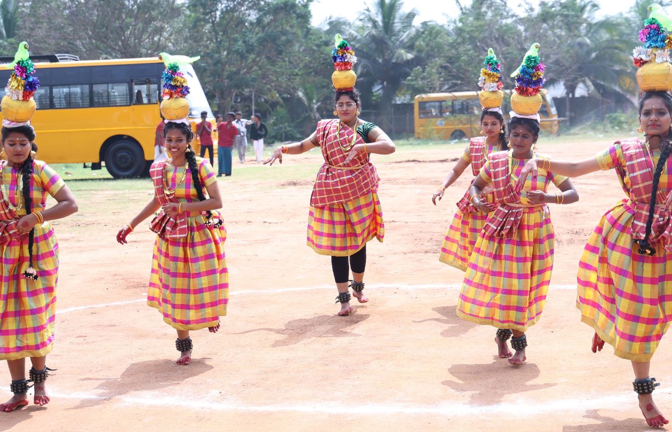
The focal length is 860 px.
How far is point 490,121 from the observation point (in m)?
6.69

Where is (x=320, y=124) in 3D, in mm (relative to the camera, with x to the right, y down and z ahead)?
(-131, -769, 7179)

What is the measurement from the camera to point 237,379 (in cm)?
539

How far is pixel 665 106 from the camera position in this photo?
429cm

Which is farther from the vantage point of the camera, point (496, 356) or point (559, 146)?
point (559, 146)

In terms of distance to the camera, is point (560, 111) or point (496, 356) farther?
point (560, 111)

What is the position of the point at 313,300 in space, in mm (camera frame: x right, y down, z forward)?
(-209, 774, 7786)

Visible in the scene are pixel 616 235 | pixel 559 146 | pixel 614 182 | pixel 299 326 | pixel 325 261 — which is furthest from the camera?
pixel 559 146

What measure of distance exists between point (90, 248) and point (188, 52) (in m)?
29.5

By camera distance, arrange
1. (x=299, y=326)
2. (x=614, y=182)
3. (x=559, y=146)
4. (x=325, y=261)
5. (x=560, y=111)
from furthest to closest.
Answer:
(x=560, y=111) → (x=559, y=146) → (x=614, y=182) → (x=325, y=261) → (x=299, y=326)

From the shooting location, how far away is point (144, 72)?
22804 mm

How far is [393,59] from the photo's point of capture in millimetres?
43514

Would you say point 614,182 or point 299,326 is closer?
point 299,326

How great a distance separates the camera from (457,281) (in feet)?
27.7

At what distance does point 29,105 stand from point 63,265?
5.33m

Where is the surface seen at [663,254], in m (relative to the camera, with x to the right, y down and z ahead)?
(1.62, 0.19, 4.24)

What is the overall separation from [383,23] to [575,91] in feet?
35.5

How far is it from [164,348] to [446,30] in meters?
40.0

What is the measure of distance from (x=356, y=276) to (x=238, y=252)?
3475 mm

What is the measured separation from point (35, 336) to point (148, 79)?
61.7 feet

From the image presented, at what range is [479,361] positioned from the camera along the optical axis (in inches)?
222

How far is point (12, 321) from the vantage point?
481 centimetres

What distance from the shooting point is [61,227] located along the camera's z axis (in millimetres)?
13344
